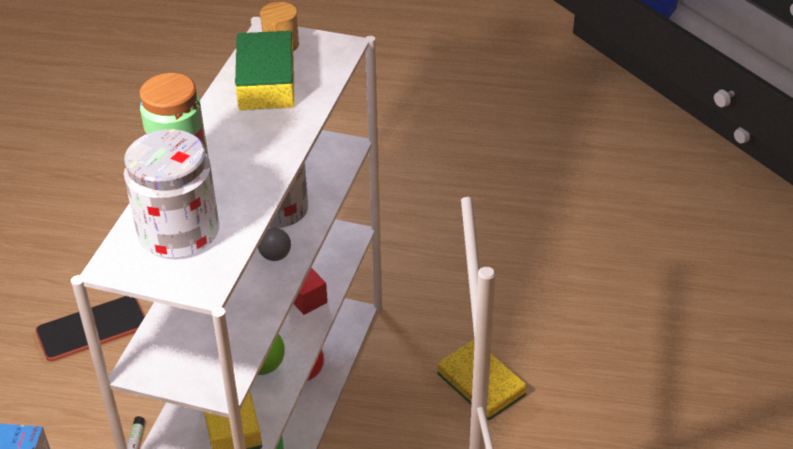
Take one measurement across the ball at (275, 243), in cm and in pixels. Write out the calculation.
Physical span ≈ 3.8 cm
Endpoints: (268, 259), (283, 230)
Apparent span = √((283 - 268)² + (259 - 230)²) = 33 px
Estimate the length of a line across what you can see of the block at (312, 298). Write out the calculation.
Physical span ≈ 5.1 cm
Endpoints: (305, 313), (322, 279)
Apparent span = √((322 - 305)² + (313 - 279)²) = 38 px
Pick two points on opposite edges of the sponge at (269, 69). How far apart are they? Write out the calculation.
Physical span ≈ 6.6 cm
Endpoints: (234, 71), (292, 69)
Apparent span = √((292 - 234)² + (71 - 69)²) = 58 px
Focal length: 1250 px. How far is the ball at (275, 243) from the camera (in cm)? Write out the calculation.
Distance = focal length × physical span / apparent span = 1250 × 3.8 / 33 = 143.9 cm
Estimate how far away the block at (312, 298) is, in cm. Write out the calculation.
Distance = focal length × physical span / apparent span = 1250 × 5.1 / 38 = 167.8 cm
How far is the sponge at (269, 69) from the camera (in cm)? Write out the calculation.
Distance = focal length × physical span / apparent span = 1250 × 6.6 / 58 = 142.2 cm
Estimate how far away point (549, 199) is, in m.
2.054
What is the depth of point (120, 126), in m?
2.205
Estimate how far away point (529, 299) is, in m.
1.889
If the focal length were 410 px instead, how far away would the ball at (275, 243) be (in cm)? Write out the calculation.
Distance = focal length × physical span / apparent span = 410 × 3.8 / 33 = 47.2 cm
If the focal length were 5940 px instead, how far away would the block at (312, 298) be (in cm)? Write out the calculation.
Distance = focal length × physical span / apparent span = 5940 × 5.1 / 38 = 797.2 cm
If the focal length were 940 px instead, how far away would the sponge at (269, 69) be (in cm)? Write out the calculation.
Distance = focal length × physical span / apparent span = 940 × 6.6 / 58 = 107.0 cm
